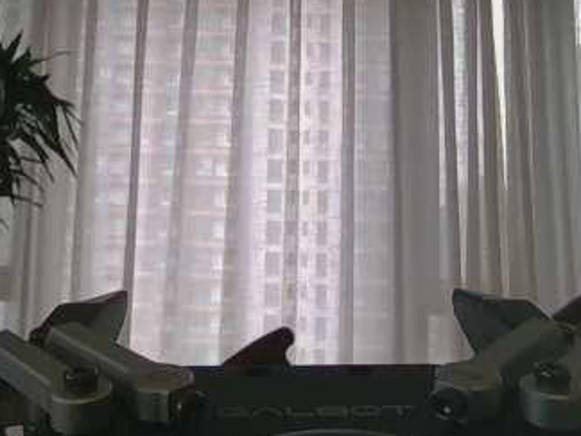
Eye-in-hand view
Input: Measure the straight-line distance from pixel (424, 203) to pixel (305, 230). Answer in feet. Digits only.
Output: 1.4
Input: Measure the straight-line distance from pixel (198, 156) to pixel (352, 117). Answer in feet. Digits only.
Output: 1.9
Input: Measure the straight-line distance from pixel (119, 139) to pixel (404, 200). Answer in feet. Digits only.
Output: 3.4
